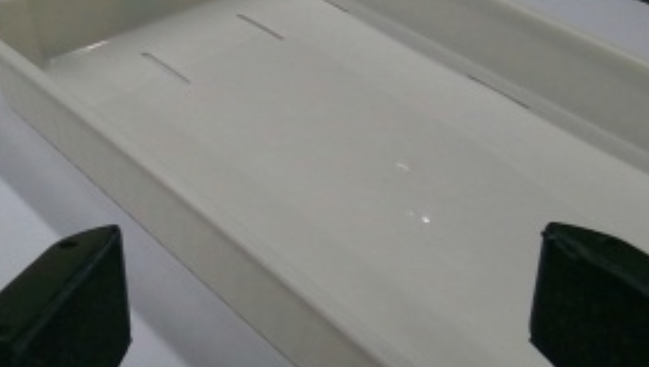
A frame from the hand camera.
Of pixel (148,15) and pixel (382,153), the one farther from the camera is pixel (148,15).
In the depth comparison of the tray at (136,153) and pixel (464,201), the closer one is the tray at (136,153).
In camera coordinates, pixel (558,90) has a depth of 27 centimeters.
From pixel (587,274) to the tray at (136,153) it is 12 centimeters.
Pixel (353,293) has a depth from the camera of 18 centimeters.
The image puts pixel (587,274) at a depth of 9 centimeters.
